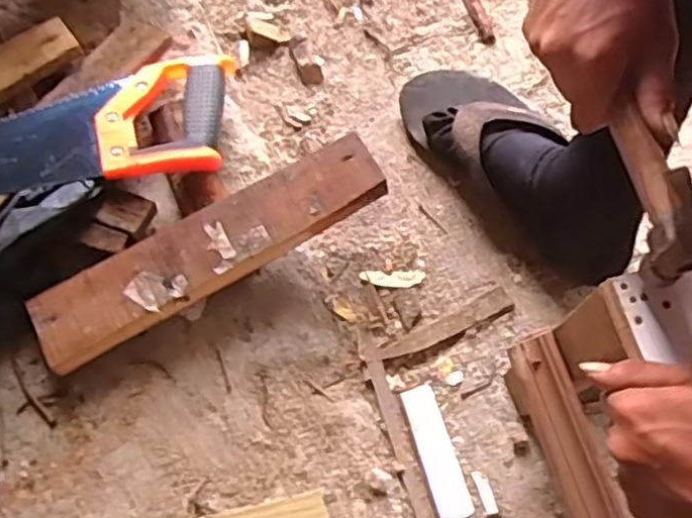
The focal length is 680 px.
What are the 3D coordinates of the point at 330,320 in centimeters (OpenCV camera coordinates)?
(-1.4, 5.5, 61.2)

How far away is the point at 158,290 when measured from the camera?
55.8 centimetres

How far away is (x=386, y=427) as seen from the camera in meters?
0.584

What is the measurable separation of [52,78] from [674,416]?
587 millimetres

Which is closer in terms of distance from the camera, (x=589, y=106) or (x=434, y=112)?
(x=589, y=106)

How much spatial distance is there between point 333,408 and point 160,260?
0.625 feet

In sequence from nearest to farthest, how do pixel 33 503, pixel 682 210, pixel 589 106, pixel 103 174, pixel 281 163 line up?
pixel 682 210
pixel 589 106
pixel 33 503
pixel 103 174
pixel 281 163

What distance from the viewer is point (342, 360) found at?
59.9 centimetres

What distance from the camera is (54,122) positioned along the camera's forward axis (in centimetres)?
61.5

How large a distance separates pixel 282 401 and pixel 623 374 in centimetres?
28.0

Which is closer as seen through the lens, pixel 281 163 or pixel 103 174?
pixel 103 174

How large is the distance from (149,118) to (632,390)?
0.488 m

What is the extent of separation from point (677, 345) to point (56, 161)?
50.9cm

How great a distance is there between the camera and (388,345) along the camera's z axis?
24.46 inches

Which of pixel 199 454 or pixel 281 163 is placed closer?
pixel 199 454

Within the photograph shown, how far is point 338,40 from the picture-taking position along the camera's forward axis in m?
0.754

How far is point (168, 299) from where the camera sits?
0.557 m

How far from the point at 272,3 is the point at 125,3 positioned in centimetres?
15.7

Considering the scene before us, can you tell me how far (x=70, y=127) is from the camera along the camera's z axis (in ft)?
2.020

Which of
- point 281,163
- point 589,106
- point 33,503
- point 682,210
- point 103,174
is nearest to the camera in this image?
point 682,210

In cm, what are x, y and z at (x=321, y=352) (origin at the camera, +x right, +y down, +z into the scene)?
(-2.1, 8.2, 59.3)

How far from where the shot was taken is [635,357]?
407 mm

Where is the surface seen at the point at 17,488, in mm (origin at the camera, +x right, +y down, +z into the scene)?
(-257, 179, 535)
